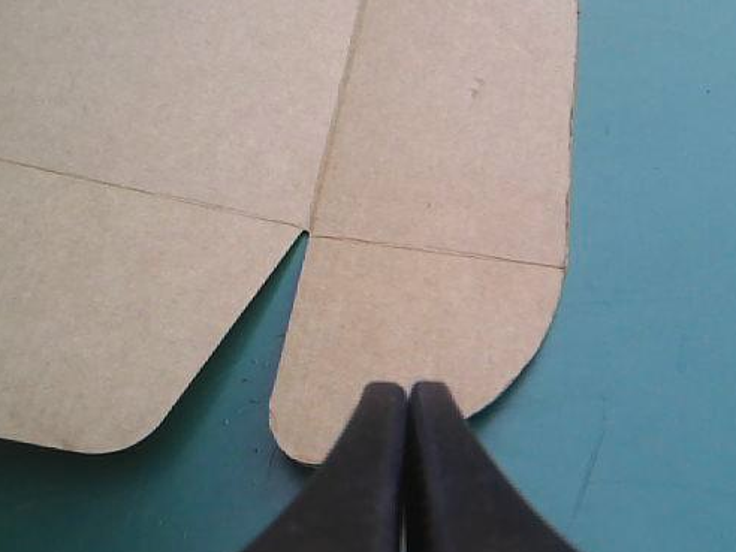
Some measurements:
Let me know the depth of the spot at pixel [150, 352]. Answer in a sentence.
The distance between the camera and the spot at pixel [150, 352] comes out to 0.266 metres.
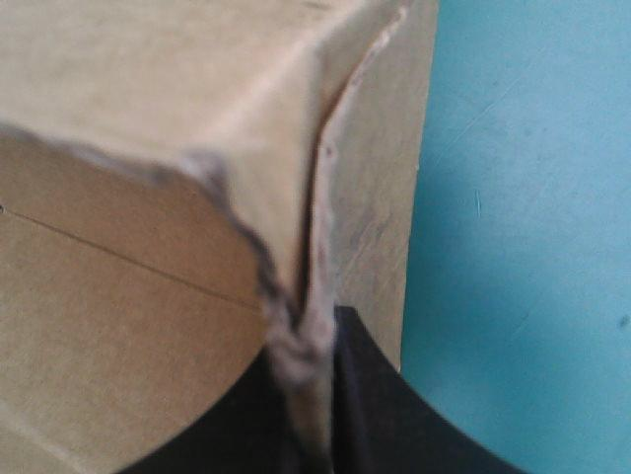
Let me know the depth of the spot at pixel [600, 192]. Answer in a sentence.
The distance between the camera and the spot at pixel [600, 192] comes out to 0.218 metres.
